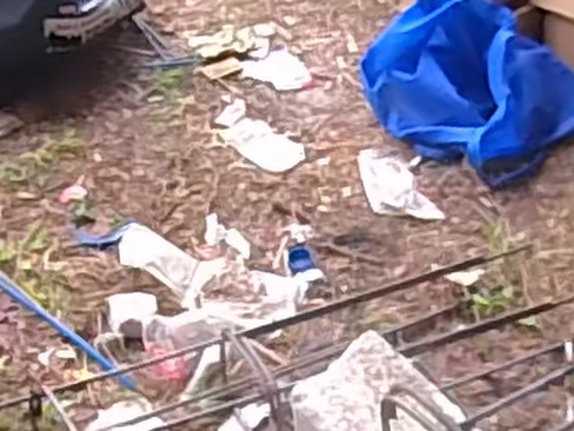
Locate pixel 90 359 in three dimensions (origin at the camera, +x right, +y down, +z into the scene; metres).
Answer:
(-0.216, 0.158, 1.011)

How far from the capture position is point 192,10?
158.9 centimetres

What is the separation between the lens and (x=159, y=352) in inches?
39.99

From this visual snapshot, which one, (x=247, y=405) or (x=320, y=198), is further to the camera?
(x=320, y=198)

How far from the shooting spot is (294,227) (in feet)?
3.98

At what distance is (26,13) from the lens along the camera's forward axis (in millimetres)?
1282

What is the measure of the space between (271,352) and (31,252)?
1.063ft

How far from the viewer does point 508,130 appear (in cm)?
126.3

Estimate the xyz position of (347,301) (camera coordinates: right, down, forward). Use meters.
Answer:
(0.070, 0.103, 1.136)

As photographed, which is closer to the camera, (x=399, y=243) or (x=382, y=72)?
(x=399, y=243)

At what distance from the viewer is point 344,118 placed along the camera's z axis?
4.555ft

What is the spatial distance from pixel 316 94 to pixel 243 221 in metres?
0.30

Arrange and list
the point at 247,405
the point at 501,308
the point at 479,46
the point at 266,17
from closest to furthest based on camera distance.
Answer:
1. the point at 247,405
2. the point at 501,308
3. the point at 479,46
4. the point at 266,17

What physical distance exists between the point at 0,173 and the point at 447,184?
1.986 ft

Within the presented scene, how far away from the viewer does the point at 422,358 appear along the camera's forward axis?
1.07 m

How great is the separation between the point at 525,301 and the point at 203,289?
1.252 ft

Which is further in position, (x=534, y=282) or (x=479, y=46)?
(x=479, y=46)

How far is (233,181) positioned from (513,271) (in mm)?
381

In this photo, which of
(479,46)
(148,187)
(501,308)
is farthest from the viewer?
(479,46)

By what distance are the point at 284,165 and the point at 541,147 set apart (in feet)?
1.21

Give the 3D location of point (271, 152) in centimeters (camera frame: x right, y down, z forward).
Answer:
(-2.4, -8.8, 131.4)

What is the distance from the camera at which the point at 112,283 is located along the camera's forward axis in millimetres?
1118

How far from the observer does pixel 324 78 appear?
4.816ft
